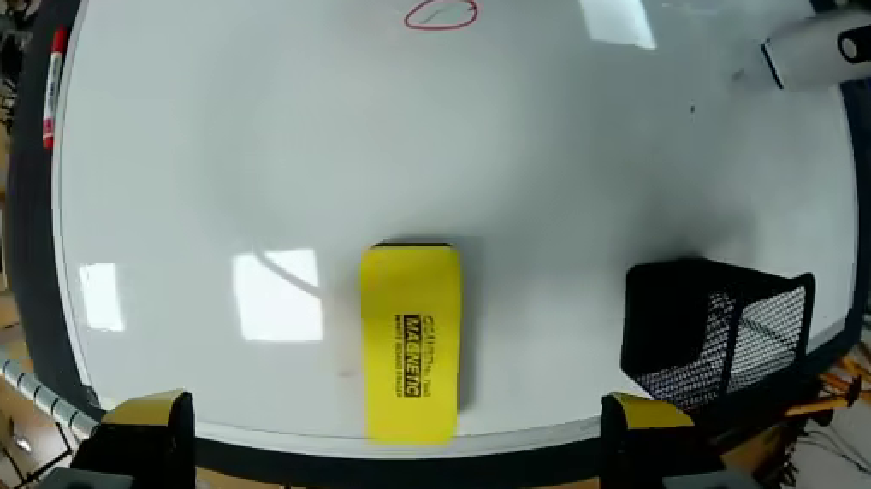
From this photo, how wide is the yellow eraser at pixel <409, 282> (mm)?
47
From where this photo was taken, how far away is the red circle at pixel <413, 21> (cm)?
18.4
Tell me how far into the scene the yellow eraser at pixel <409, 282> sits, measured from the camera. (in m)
0.171
